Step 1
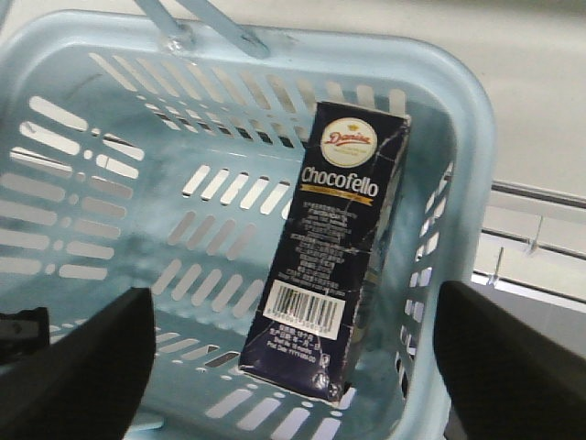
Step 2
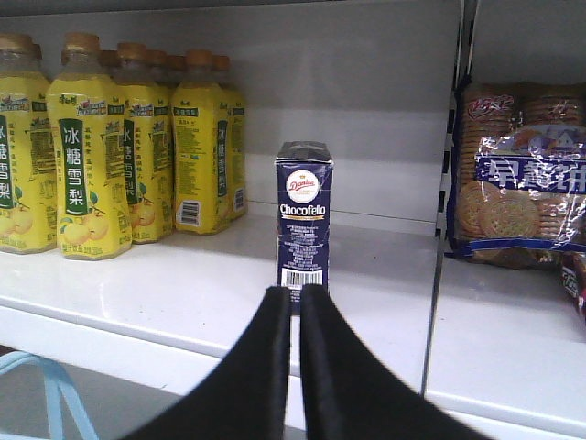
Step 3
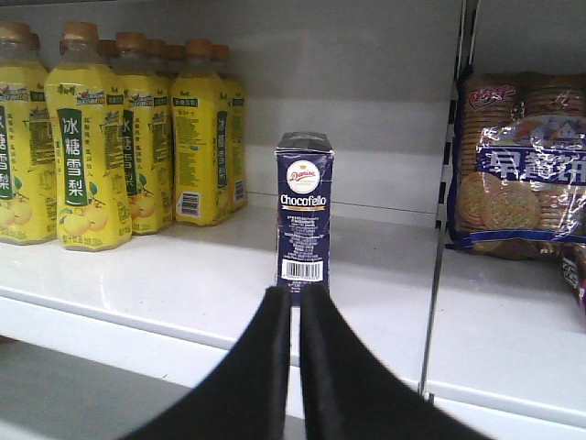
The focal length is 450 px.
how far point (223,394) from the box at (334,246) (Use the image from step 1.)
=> The box at (334,246) lies at a distance from point (223,394) of about 12.0 cm.
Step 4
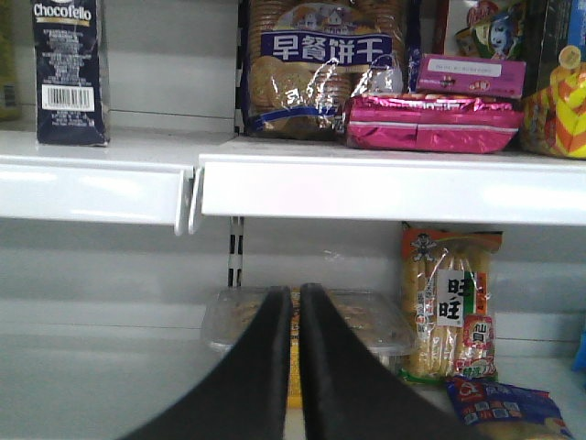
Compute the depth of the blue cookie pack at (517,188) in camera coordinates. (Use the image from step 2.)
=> Looking through the camera, the blue cookie pack at (517,188) is about 44.4 cm away.
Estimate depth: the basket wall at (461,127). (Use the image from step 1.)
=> The distance from the camera to the basket wall at (461,127) is 18.9 cm.
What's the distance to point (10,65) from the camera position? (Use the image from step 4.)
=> From the lens, point (10,65) is about 54.3 cm away.
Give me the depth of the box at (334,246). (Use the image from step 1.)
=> From where the picture was taken, the box at (334,246) is about 17.6 cm away.
